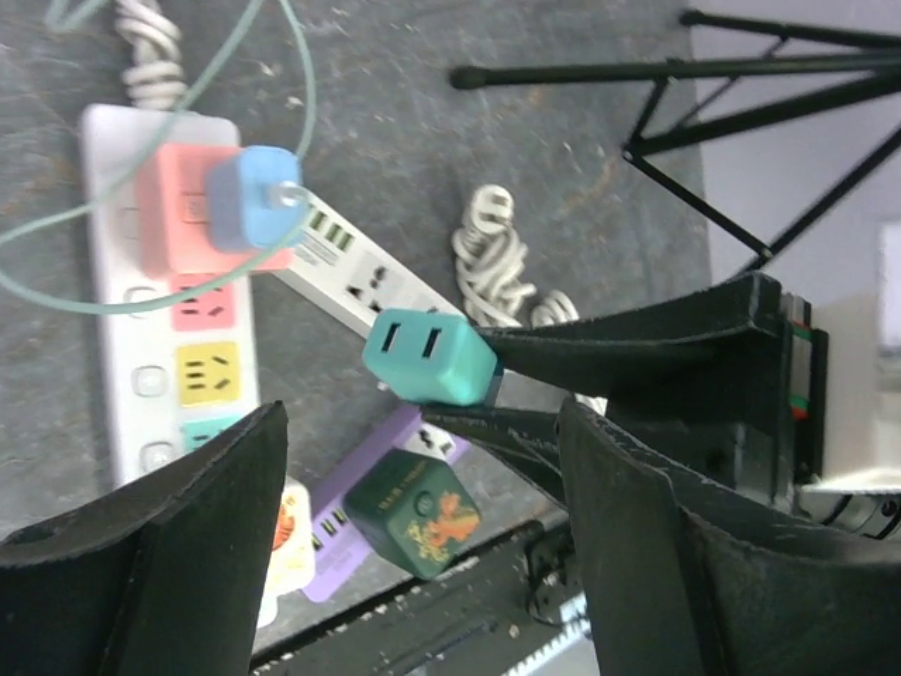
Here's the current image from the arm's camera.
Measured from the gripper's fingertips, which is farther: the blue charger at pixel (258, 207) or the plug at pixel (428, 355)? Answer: blue charger
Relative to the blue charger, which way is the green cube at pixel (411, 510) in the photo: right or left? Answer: right
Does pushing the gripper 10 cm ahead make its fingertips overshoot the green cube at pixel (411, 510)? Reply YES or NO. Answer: YES
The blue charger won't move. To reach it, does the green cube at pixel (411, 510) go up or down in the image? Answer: up
